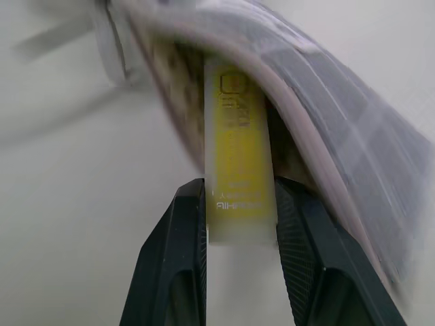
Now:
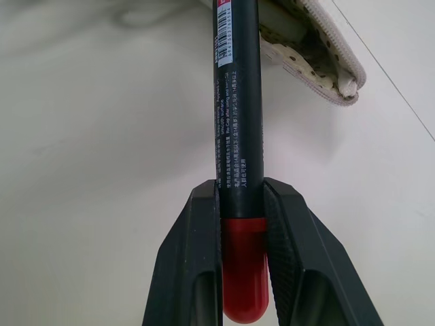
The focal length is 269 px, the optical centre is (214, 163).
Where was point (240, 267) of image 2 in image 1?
moved
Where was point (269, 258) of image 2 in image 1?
on the gripper
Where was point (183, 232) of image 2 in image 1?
on the gripper
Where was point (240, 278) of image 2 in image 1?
moved
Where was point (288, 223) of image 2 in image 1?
on the gripper
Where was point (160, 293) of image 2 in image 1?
on the gripper
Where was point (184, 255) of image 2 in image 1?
on the gripper
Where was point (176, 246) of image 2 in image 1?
on the gripper
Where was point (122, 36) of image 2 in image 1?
hidden
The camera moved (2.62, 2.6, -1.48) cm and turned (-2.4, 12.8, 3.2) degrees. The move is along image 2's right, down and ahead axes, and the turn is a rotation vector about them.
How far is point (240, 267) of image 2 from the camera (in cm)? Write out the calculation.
Match in image 1: it moved, so can't triangulate
Depth by eye ≈ 8.3 cm
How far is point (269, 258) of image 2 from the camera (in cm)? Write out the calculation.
Match in image 1: it moves with the camera, so can't triangulate
Depth by eye ≈ 8.1 cm
